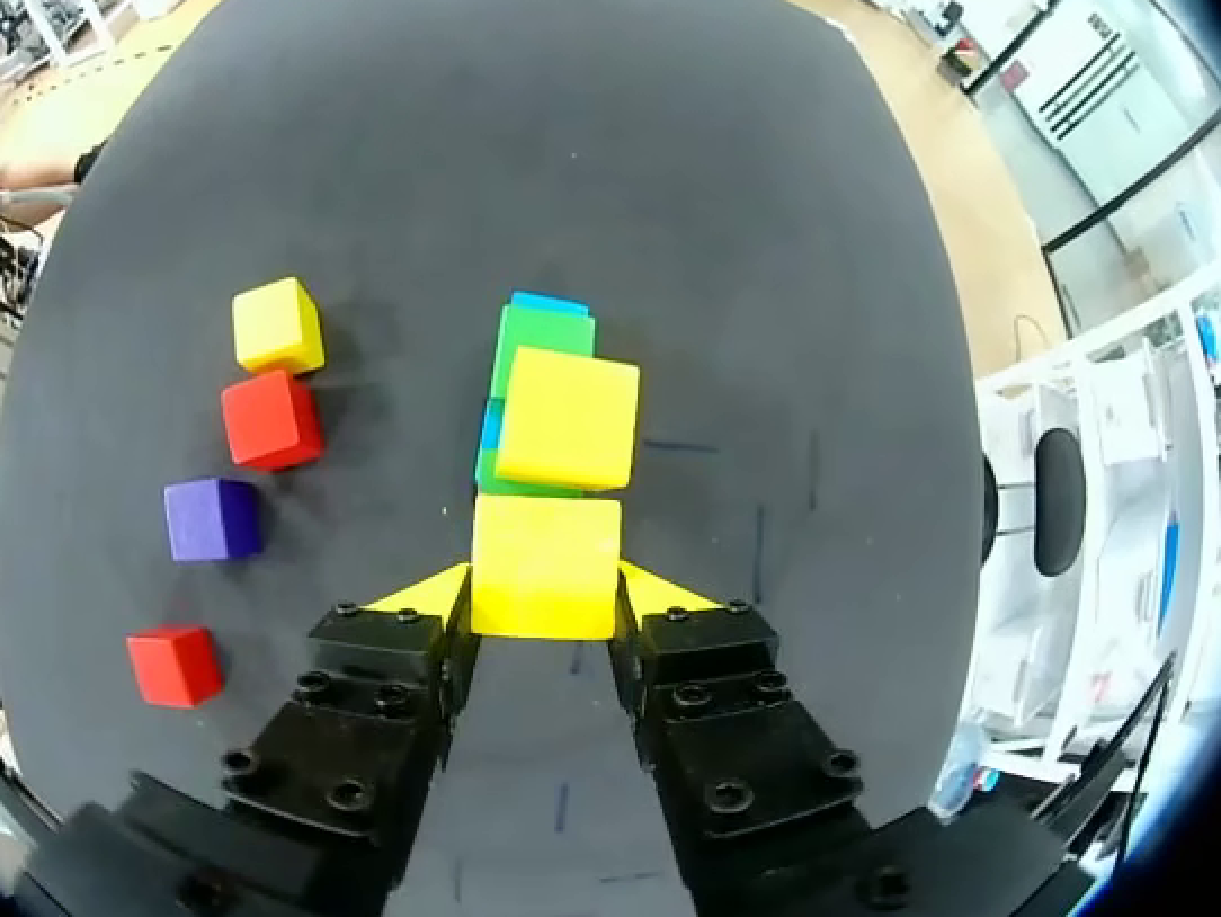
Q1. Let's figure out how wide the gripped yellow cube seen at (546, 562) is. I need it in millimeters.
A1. 32 millimeters

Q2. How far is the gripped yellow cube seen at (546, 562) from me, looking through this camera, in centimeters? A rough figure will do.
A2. 10 centimeters

